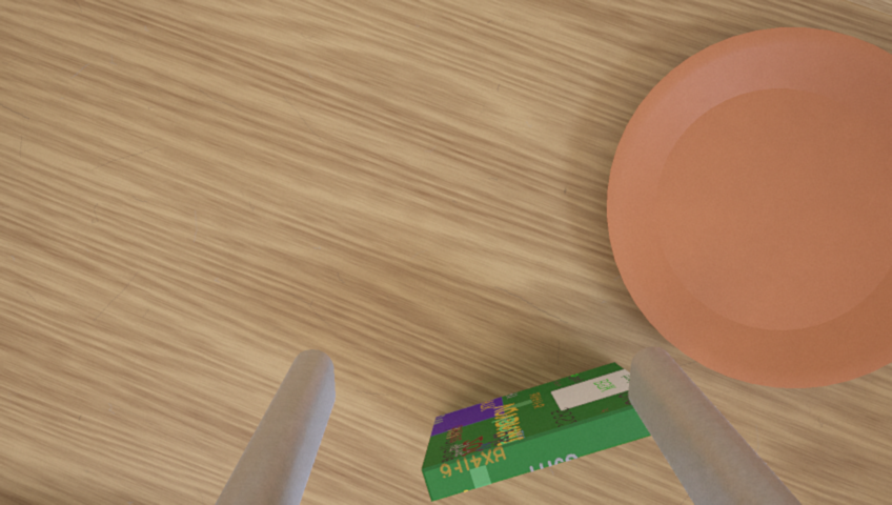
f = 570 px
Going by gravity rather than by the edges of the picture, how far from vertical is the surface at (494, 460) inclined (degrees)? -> 90
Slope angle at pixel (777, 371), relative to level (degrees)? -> 25
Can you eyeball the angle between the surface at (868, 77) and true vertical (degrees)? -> 64
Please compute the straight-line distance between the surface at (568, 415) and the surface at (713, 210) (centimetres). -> 10.0
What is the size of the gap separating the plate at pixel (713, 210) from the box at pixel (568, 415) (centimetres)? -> 1.9
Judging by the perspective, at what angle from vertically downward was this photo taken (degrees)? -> 4
